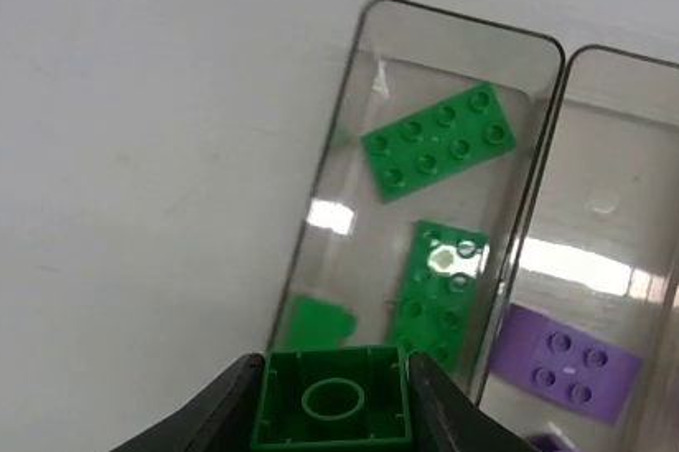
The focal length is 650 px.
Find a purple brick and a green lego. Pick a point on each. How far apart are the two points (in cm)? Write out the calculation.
Purple brick: at (557, 362), depth ≈ 26.9 cm
Green lego: at (462, 131), depth ≈ 28.3 cm
Difference across the image ≈ 10.5 cm
Depth difference = 28.3 - 26.9 = 1.4 cm
Straight-line distance = √(difference across the image² + depth difference²) = √(10.5² + 1.4²) = 10.6 cm
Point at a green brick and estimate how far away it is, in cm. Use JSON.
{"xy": [333, 426], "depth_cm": 12.8}
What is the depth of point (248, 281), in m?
0.302
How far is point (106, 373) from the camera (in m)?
0.308
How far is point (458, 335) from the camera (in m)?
0.283
